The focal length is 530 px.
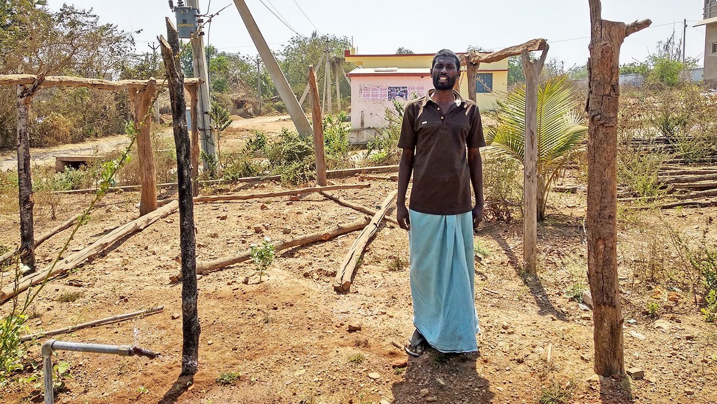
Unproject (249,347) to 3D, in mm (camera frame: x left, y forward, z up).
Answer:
(737, 3588, -987)

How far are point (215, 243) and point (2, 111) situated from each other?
14880mm

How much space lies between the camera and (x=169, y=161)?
34.6 ft

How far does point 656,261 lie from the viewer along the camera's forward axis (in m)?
4.78

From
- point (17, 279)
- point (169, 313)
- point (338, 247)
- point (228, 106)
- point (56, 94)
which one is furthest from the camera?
point (228, 106)

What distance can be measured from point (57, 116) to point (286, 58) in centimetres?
2353

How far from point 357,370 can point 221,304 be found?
157cm

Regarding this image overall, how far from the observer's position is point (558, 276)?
4.98 m

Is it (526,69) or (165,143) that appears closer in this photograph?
(526,69)

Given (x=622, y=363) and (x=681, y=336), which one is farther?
(x=681, y=336)

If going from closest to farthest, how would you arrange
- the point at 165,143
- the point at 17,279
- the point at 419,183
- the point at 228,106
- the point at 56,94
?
the point at 17,279, the point at 419,183, the point at 165,143, the point at 56,94, the point at 228,106

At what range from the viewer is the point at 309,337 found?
3709 mm

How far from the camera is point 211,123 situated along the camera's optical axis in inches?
424

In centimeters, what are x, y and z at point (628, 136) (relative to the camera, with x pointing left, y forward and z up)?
(-469, 924, 114)

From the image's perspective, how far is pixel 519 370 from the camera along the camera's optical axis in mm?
3186

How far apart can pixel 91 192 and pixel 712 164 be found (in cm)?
1046

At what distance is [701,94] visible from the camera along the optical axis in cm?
1265

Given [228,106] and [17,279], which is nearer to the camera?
[17,279]

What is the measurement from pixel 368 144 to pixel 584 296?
328 inches

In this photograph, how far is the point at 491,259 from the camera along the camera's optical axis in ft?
17.5

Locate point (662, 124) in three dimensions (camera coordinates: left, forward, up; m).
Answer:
(-6.17, 10.78, 1.58)

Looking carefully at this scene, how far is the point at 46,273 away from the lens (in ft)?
16.3

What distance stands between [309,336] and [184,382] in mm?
917
